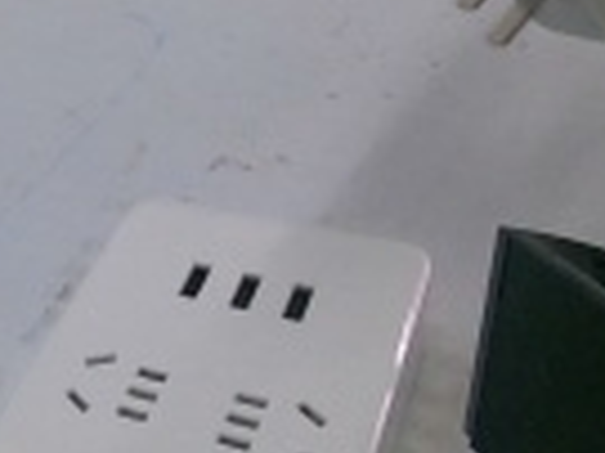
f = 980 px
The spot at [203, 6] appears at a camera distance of seventeen inches.
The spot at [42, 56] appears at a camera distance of sixteen inches.
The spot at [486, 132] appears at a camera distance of fourteen inches.
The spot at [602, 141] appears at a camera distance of fourteen inches.
